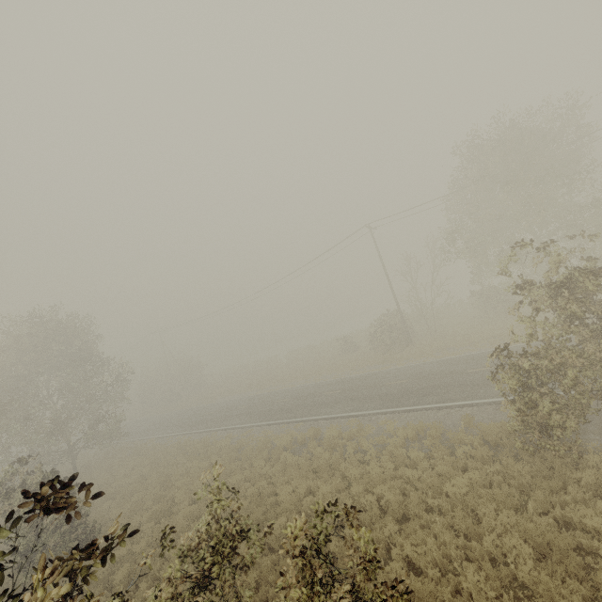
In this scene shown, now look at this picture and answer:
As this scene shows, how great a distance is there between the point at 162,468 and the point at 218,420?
682 cm

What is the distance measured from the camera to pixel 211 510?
5.47 metres

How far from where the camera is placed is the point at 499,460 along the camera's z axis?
937 centimetres

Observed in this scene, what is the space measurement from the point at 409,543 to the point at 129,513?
1452cm

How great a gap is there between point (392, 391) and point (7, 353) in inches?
1164

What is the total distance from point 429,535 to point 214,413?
24970 millimetres

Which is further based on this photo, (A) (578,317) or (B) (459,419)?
(B) (459,419)

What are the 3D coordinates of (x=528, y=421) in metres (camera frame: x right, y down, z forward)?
(6.85, 3.65, 9.08)

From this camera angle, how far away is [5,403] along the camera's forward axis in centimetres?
1962

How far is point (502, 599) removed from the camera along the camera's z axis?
5879 mm

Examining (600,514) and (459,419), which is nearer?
(600,514)

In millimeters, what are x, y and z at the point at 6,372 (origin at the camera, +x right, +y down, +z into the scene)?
(-21982, 5294, 22438)

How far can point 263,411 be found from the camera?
78.2 ft

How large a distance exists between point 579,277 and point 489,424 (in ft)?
20.4

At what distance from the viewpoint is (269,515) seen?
11.1m

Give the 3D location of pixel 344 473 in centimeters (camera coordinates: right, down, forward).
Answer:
(177, 698, 1217)

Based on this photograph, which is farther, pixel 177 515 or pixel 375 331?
pixel 375 331

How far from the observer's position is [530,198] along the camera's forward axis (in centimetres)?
1811

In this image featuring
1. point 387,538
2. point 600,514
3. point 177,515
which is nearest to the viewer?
point 600,514

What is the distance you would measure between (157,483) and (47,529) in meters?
5.36

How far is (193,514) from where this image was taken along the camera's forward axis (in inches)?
502

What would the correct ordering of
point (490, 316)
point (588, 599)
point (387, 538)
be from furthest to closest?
1. point (490, 316)
2. point (387, 538)
3. point (588, 599)
